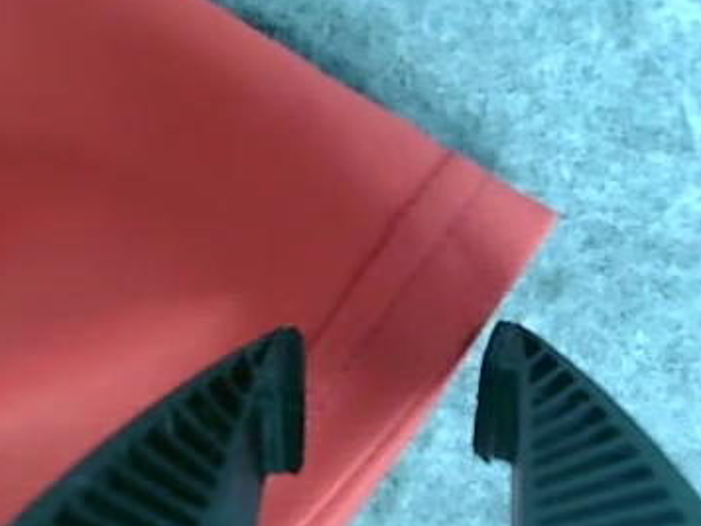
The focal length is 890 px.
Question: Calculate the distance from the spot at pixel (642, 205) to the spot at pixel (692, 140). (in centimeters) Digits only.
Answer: 1.3

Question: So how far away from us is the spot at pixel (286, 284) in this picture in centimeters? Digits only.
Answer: 13.6

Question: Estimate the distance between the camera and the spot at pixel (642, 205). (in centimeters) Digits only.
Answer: 14.2

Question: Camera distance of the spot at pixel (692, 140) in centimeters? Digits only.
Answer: 14.0

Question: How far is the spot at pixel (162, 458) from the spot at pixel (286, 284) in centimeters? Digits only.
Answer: 4.2

